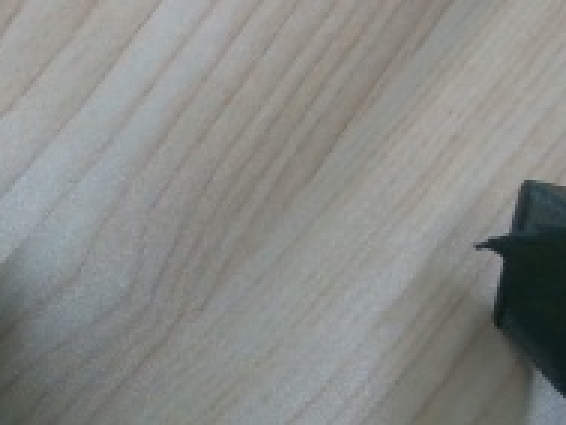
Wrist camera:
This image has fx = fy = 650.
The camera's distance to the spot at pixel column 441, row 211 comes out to 0.113 m.
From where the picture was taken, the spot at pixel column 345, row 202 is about 0.111 m away.
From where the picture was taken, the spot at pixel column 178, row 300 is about 0.100 m away.
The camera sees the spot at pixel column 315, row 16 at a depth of 0.128 m.
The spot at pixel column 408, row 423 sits 0.097 m from the camera.
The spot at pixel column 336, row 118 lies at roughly 0.118 m from the camera.
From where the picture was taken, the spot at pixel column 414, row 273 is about 0.107 m away.
